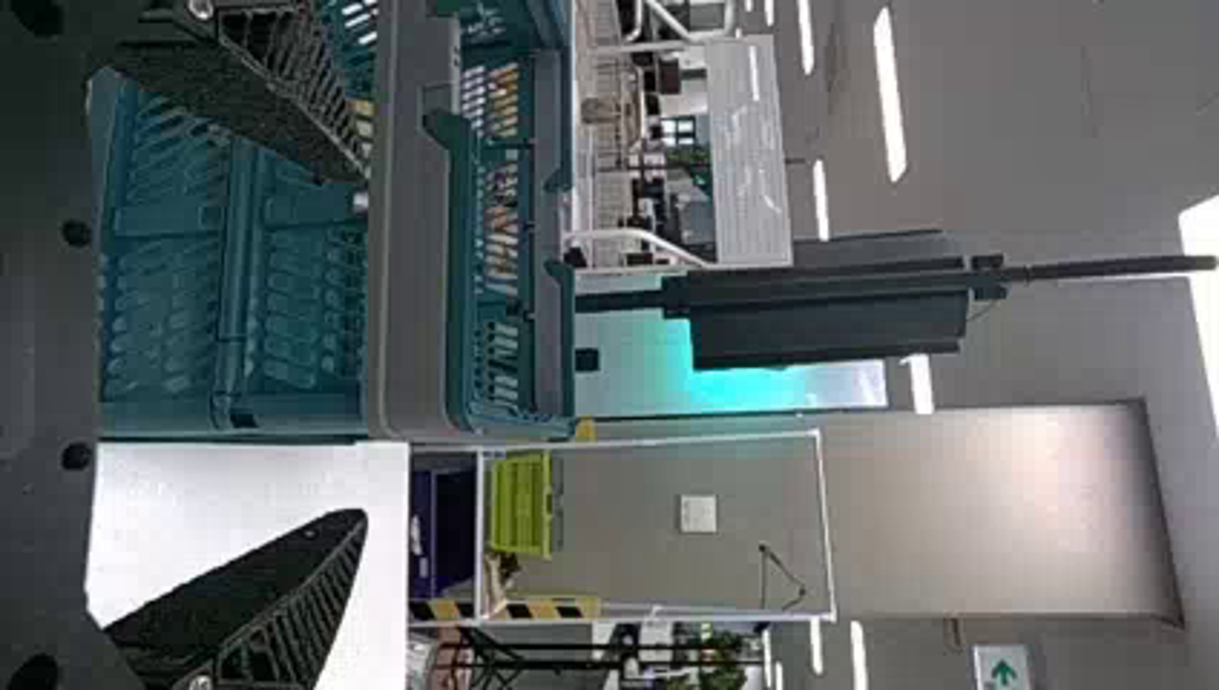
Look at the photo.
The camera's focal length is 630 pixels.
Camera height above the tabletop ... 36.4 centimeters
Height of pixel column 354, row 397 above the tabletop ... 18.0 centimeters
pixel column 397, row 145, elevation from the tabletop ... 19.9 centimeters
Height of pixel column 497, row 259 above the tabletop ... 16.4 centimeters
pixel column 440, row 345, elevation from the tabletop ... 23.1 centimeters
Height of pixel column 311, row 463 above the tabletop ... 0.0 centimeters
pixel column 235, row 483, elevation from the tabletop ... 0.0 centimeters
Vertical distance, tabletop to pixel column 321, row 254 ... 15.0 centimeters
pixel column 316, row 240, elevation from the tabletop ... 14.7 centimeters
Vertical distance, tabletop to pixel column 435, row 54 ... 21.8 centimeters
